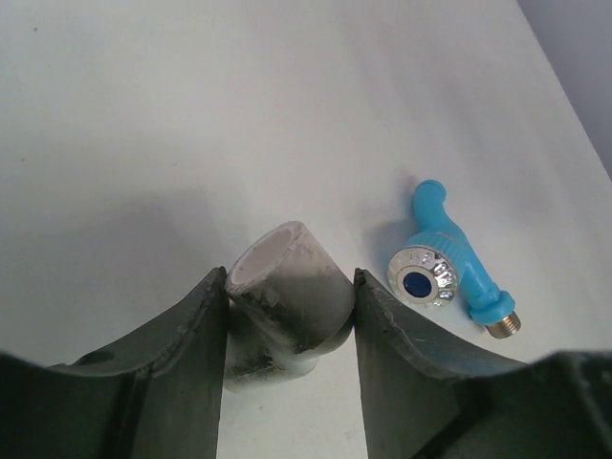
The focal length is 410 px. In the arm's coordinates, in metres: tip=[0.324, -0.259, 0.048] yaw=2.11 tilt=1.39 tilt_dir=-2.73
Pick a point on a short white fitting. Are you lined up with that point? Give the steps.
Short white fitting: at (277, 263)
Spot straight below the gripper: (293, 279)
Error right in the image ≈ -0.020 m
Error up in the image ≈ -0.007 m (measured parallel to the ground, though from here the point appears above the landing spot)
Image right, in the arm's axes = (cos(yaw), sin(yaw)) = (cos(2.11), sin(2.11)) = (-0.513, 0.858)
Image up, in the arm's axes = (-sin(yaw), cos(yaw)) = (-0.858, -0.513)
Move = error right × image right + error up × image up = -0.020 × (-0.513, 0.858) + (-0.007) × (-0.858, -0.513) = (0.016, -0.014) m
New position = tip + move = (0.324, -0.259) + (0.016, -0.014) = (0.340, -0.273) m
Length of the move = √(0.016² + (-0.014)²) = 0.021 m
Lined up (within 0.02 m)? 0.021 ≥ 0.02, so no
